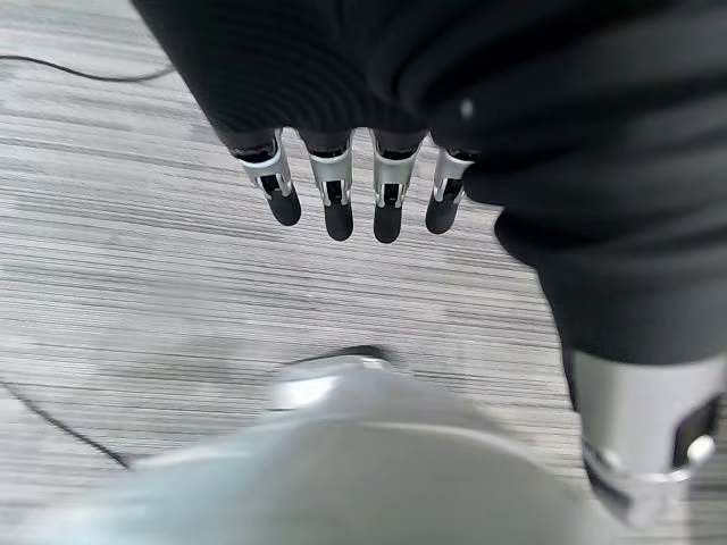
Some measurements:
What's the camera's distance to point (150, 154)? about 60.4 centimetres
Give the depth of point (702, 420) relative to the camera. about 7.9 centimetres
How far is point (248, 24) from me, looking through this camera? about 6.1 centimetres
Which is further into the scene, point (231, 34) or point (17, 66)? point (17, 66)
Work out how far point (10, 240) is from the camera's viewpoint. about 55.9 centimetres
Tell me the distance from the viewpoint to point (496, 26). about 5.1 centimetres
